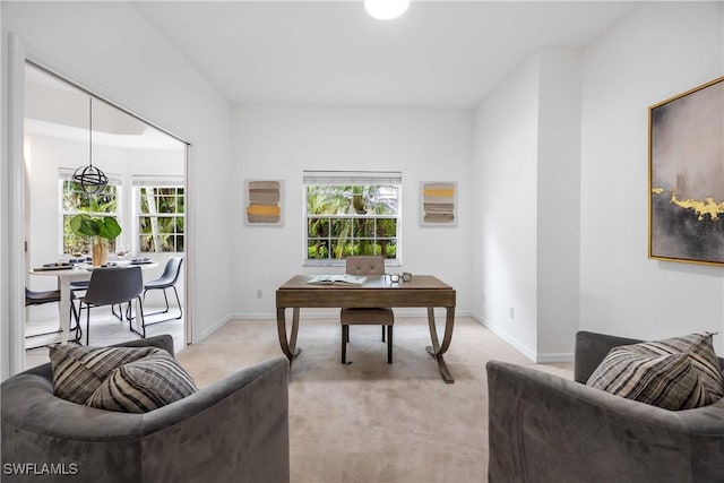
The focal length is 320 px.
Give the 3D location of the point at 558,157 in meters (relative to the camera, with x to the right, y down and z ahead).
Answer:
(1.72, -0.73, 2.82)

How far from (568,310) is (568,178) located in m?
1.17

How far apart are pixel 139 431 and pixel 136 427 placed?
1cm

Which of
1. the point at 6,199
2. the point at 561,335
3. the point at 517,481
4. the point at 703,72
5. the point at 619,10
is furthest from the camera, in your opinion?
the point at 561,335

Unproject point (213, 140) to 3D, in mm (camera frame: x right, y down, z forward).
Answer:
(-1688, -1142, 3652)

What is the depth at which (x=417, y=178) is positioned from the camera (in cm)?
427

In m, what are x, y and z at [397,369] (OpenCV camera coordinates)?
(0.30, 1.07, 2.69)

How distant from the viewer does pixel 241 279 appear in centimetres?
418

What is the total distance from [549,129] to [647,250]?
1252 millimetres

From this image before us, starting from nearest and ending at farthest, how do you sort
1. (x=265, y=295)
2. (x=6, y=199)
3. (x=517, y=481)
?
(x=517, y=481) → (x=6, y=199) → (x=265, y=295)

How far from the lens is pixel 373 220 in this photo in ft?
14.4

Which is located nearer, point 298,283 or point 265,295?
point 298,283

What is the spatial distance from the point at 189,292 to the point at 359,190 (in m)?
2.37

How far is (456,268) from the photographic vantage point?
14.1 feet

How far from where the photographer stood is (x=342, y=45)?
9.15ft

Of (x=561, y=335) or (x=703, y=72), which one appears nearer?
(x=703, y=72)

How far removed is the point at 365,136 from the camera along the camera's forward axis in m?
4.21

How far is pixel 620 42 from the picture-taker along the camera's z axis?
242 cm

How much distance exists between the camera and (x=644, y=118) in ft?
7.25

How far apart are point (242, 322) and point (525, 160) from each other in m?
3.64

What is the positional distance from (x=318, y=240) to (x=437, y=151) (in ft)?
6.52

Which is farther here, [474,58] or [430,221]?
[430,221]

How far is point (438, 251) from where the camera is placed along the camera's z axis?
4.30 m
